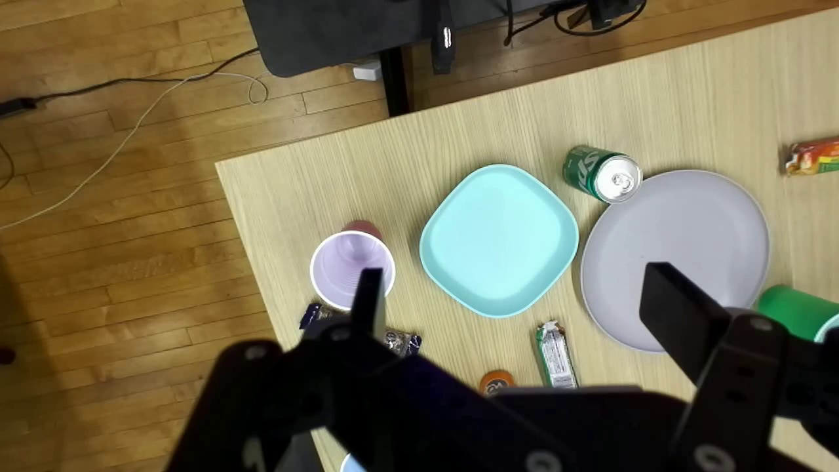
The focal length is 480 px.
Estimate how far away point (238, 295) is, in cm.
141.3
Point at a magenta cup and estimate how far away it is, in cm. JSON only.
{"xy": [343, 258], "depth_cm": 63.8}
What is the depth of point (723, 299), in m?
0.68
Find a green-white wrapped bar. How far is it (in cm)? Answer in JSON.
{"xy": [558, 357], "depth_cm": 67.4}
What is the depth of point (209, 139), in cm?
128.7
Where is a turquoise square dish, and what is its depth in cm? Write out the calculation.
Location: (500, 239)
Edges: (452, 297), (545, 185)
Apparent size = √((545 − 452)² + (297 − 185)²) = 146 px
Real size ≈ 19.3 cm
Depth = focal length × real size ÷ apparent size = 480 × 19.3 ÷ 146 = 63.5 cm
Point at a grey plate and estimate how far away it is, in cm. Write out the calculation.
Location: (702, 216)
Edges: (583, 303), (762, 209)
Apparent size = √((762 − 583)² + (303 − 209)²) = 202 px
Real size ≈ 26.9 cm
Depth = focal length × real size ÷ apparent size = 480 × 26.9 ÷ 202 = 63.9 cm
